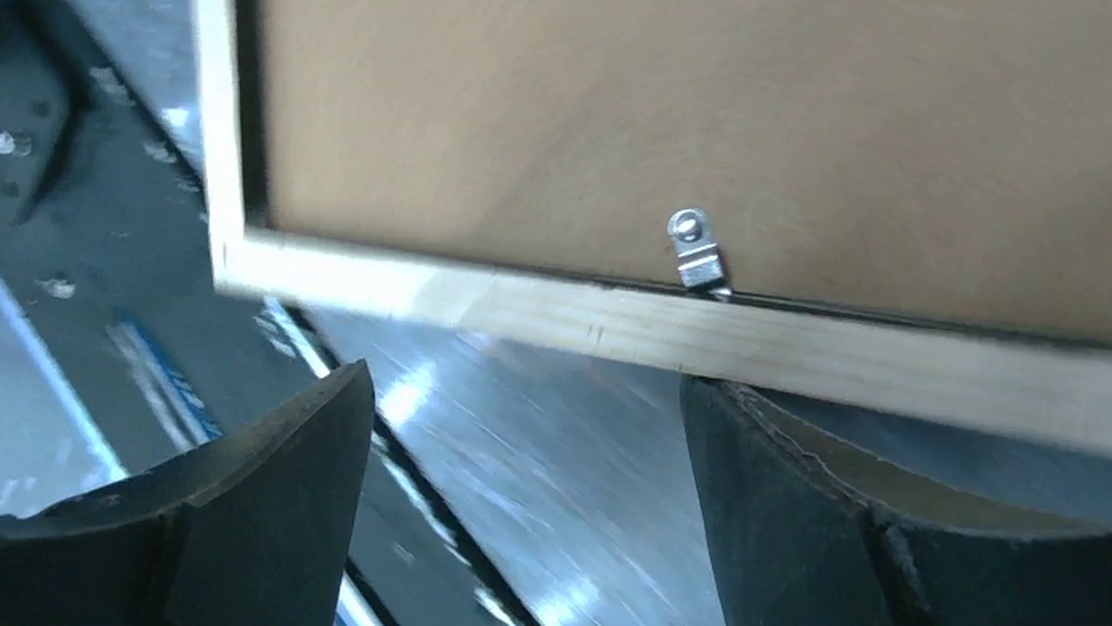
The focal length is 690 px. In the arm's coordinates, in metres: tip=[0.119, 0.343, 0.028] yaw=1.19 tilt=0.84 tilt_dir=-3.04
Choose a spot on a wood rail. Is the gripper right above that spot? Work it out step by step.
Wood rail: at (579, 321)
Spot straight below the gripper: (564, 356)
Offset right in the picture ≈ 0.009 m
Offset up in the picture ≈ 0.011 m
Picture right, in the arm's axes = (cos(yaw), sin(yaw)) = (cos(1.19), sin(1.19)) = (0.372, 0.928)
Picture up, in the arm's axes = (-sin(yaw), cos(yaw)) = (-0.928, 0.372)
Move = offset right × picture right + offset up × picture up = 0.009 × (0.372, 0.928) + 0.011 × (-0.928, 0.372) = (-0.007, 0.012) m
Target = tip + move = (0.119, 0.343) + (-0.007, 0.012) = (0.112, 0.355) m
Distance to move = √((-0.007)² + 0.012²) = 0.014 m
Lined up (within 0.02 m)? 0.014 < 0.02, so yes
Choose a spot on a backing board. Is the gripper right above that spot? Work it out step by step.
Backing board: at (739, 75)
Spot straight below the gripper: (564, 356)
Offset right in the picture ≈ 0.040 m
Offset up in the picture ≈ 0.062 m
Picture right, in the arm's axes = (cos(yaw), sin(yaw)) = (cos(1.19), sin(1.19)) = (0.372, 0.928)
Picture up, in the arm's axes = (-sin(yaw), cos(yaw)) = (-0.928, 0.372)
Move = offset right × picture right + offset up × picture up = 0.040 × (0.372, 0.928) + 0.062 × (-0.928, 0.372) = (-0.043, 0.060) m
Target = tip + move = (0.119, 0.343) + (-0.043, 0.060) = (0.076, 0.403) m
Distance to move = √((-0.043)² + 0.060²) = 0.074 m
Lined up (within 0.02 m)? 0.074 ≥ 0.02, so no
